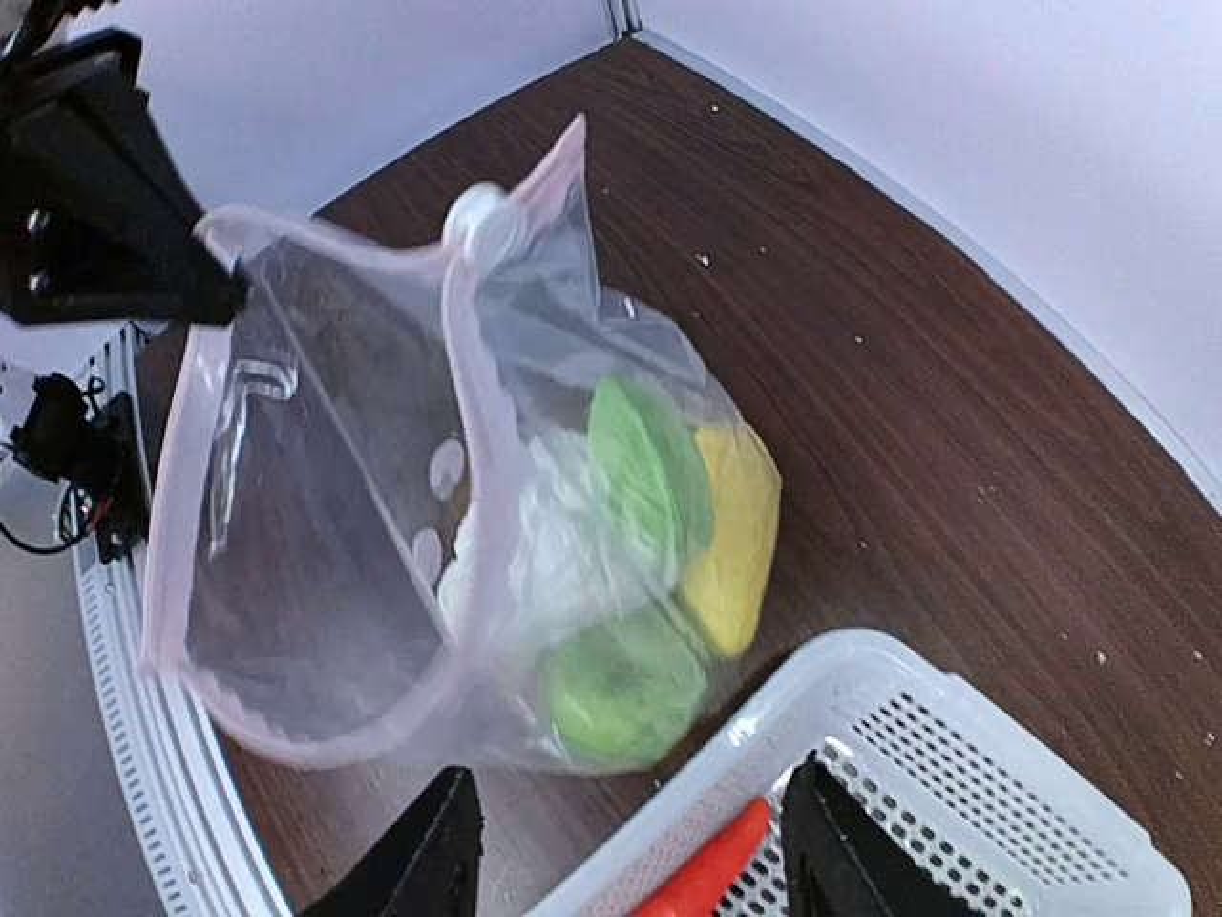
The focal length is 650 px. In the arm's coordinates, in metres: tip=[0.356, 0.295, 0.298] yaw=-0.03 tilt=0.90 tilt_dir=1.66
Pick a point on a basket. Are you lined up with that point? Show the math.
Basket: pixel (999, 820)
Where the gripper would land, going straight down: (694, 777)
Error right in the image ≈ 0.158 m
Error up in the image ≈ -0.044 m
Image right, in the arm's axes = (cos(yaw), sin(yaw)) = (cos(-0.03), sin(-0.03)) = (1.000, -0.030)
Image up, in the arm's axes = (-sin(yaw), cos(yaw)) = (0.030, 1.000)
Move = error right × image right + error up × image up = 0.158 × (1.000, -0.030) + (-0.044) × (0.030, 1.000) = (0.157, -0.049) m
New position = tip + move = (0.356, 0.295) + (0.157, -0.049) = (0.513, 0.246) m
Length of the move = √(0.157² + (-0.049)²) = 0.164 m
Lined up (within 0.02 m)? 0.164 ≥ 0.02, so no
